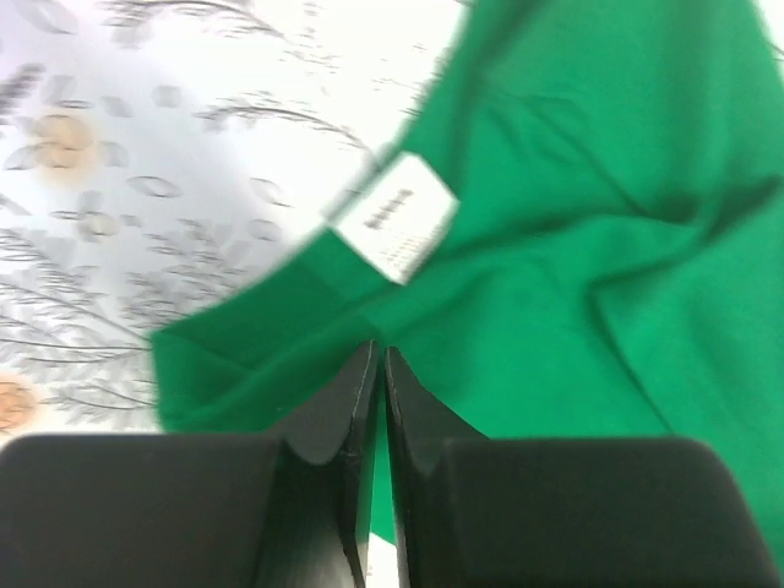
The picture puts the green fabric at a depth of seventeen centimetres.
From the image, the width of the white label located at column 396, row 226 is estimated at three centimetres.
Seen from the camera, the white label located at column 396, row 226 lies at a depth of fifteen centimetres.
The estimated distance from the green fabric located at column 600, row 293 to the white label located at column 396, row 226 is eight centimetres.
